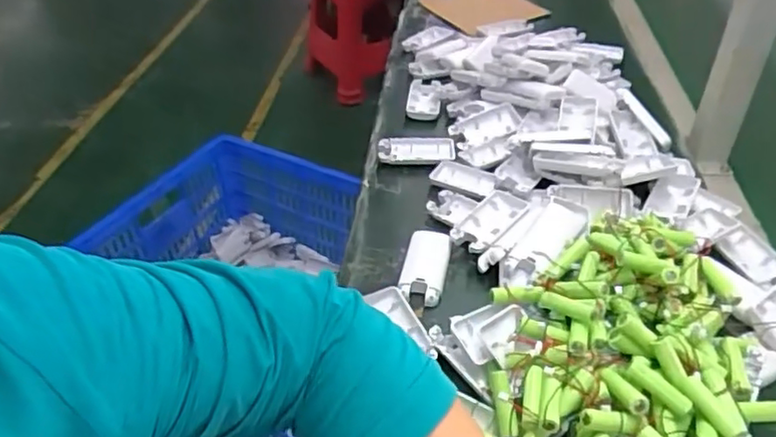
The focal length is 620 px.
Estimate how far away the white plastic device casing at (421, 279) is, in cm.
62.3
